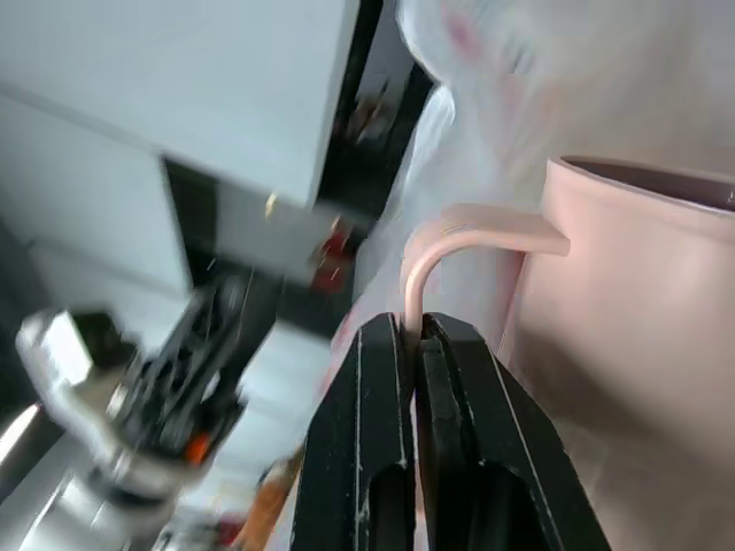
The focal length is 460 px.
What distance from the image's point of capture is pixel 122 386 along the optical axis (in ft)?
0.681

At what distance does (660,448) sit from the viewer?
0.250 ft

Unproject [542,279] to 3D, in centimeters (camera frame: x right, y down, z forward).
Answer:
(3.6, 0.1, 8.9)

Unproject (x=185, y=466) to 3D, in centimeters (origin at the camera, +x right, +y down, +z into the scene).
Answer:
(-8.4, 9.3, 21.7)

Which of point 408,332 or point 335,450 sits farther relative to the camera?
point 408,332

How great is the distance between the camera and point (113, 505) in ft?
0.718

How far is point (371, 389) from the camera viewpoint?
0.221 feet

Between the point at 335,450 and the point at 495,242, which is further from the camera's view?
the point at 495,242

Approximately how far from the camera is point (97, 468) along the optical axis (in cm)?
20.5

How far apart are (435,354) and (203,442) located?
0.182 meters

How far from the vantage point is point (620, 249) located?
0.075m

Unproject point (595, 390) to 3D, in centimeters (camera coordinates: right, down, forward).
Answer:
(4.3, 2.1, 8.2)

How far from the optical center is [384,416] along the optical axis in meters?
0.063

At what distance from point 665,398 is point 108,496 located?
237 millimetres

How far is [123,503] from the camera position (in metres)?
0.218

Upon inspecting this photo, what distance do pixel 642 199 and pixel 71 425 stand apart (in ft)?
0.779

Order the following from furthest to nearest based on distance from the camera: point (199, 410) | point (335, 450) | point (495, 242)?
point (199, 410), point (495, 242), point (335, 450)

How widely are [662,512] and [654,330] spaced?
0.034 metres

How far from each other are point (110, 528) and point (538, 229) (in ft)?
0.824

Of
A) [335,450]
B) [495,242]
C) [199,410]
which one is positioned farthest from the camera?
[199,410]

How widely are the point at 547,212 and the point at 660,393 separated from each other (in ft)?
0.122

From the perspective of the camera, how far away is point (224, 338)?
210 millimetres

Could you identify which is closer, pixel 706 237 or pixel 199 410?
pixel 706 237
